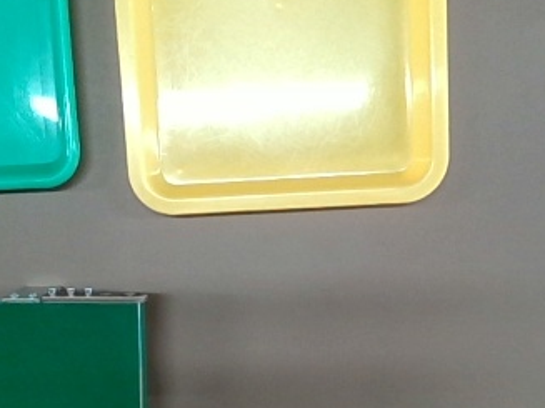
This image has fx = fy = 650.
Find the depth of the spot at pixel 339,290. ~56.7 centimeters
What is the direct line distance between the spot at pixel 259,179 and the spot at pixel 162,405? ~22.2 centimeters
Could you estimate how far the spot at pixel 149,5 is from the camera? ~55.5 centimeters
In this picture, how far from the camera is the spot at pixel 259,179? ~56.5 centimeters
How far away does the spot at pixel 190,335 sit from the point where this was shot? ~56.6 centimeters
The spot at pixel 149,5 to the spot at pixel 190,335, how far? ~28.5 centimeters
